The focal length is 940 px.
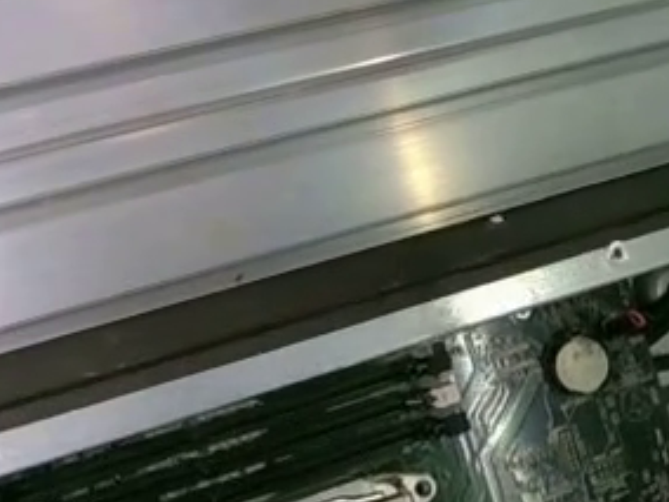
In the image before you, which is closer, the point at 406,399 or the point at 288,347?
the point at 288,347

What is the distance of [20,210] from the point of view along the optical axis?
32.3 centimetres

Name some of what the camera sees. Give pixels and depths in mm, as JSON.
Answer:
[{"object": "worktop", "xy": [309, 95], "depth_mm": 349}]

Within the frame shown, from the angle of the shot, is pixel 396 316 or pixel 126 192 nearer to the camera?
pixel 396 316

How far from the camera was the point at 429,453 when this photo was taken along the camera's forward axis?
0.316 meters

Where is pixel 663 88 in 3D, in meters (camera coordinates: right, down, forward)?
(0.134, -0.066, 0.380)

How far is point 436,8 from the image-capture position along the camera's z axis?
14.35 inches

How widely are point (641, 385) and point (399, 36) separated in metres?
0.159

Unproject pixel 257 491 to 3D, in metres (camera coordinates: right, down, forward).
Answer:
(-0.025, 0.078, 0.301)

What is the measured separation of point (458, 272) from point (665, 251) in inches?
1.65

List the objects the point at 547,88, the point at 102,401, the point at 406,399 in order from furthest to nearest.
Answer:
1. the point at 547,88
2. the point at 406,399
3. the point at 102,401

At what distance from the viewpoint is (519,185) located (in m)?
0.360

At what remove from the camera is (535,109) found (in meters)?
0.367

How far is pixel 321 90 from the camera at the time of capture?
351 millimetres

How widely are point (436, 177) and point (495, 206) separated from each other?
1.00 inches

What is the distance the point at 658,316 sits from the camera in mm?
351

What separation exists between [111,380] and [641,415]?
0.237 meters

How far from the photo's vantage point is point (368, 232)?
34.6cm
